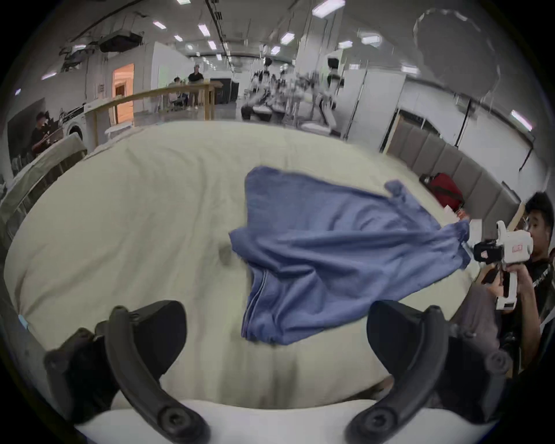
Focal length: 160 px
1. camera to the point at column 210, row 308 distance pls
0.141 meters
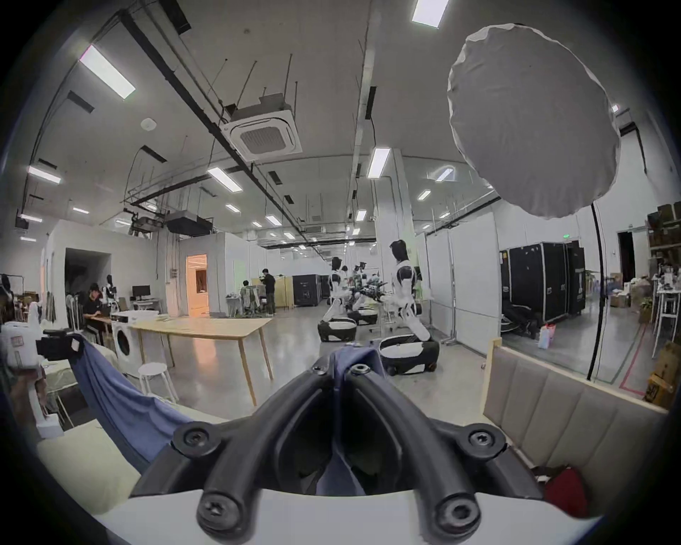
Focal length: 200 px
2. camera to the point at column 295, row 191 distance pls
7.761 meters
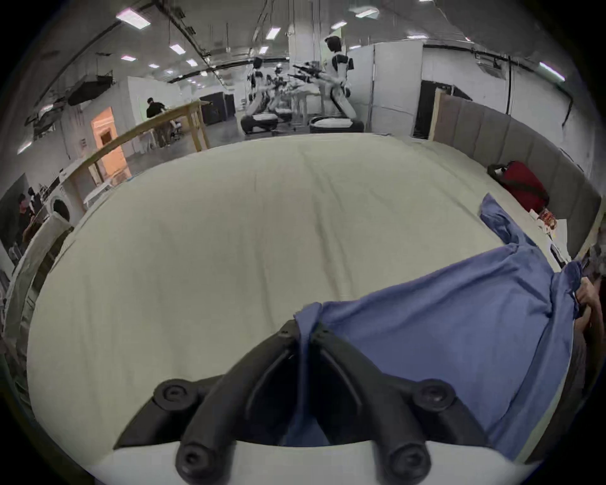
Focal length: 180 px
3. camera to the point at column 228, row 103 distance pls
5.439 meters
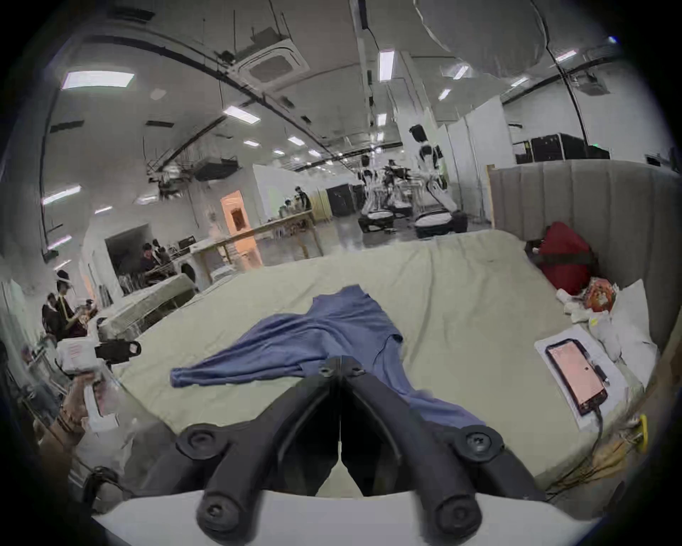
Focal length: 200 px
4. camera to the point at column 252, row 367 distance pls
0.402 meters
